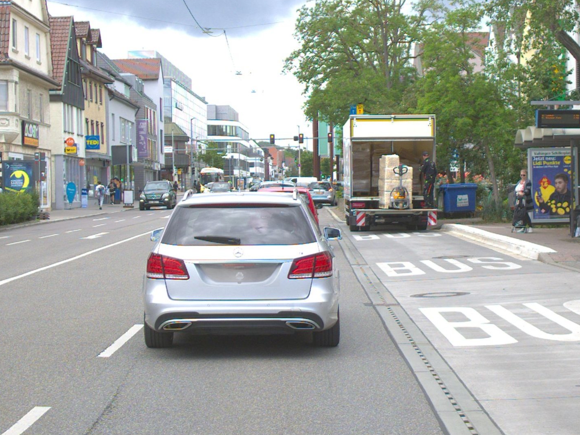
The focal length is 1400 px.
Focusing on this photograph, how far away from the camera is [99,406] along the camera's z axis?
9.81 meters

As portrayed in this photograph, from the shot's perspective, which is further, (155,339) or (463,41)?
(463,41)

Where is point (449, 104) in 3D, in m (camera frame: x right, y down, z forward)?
(5.39, -3.80, 47.31)

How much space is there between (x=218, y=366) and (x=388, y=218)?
98.1ft

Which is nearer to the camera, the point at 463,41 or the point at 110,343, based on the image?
the point at 110,343

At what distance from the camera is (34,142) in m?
69.4

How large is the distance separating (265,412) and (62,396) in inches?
64.6

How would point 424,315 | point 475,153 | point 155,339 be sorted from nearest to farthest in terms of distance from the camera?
1. point 155,339
2. point 424,315
3. point 475,153

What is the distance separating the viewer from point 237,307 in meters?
11.9

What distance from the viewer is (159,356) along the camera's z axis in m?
12.6

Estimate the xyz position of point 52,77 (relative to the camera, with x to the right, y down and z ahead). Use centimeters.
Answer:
(-1229, -720, 7214)

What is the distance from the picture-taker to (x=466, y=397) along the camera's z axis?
33.7ft

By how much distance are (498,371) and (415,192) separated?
28665mm

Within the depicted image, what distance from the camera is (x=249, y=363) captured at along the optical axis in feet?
39.8

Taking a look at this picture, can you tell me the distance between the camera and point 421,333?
1458 centimetres

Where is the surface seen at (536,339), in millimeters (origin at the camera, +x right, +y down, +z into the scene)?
(2372, 1170, 13528)

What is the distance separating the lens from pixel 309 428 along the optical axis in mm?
8978

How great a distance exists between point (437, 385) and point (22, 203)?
42414 millimetres

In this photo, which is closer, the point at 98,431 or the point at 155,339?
the point at 98,431

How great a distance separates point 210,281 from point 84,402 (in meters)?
2.26

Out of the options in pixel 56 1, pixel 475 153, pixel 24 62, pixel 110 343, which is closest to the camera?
pixel 110 343

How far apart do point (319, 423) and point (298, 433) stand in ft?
1.22

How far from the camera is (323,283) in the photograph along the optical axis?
39.4 feet
